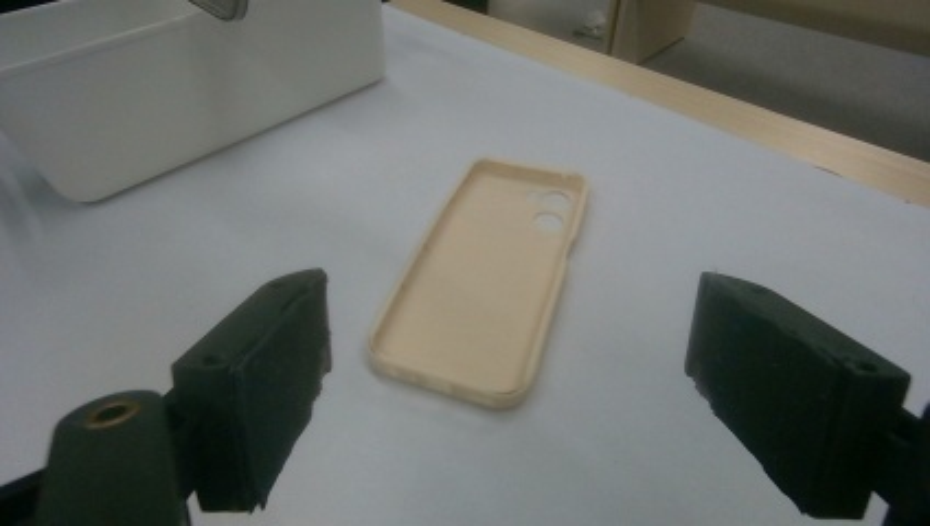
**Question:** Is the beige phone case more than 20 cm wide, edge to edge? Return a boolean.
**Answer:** false

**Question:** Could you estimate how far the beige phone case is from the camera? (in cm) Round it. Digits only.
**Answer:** 26

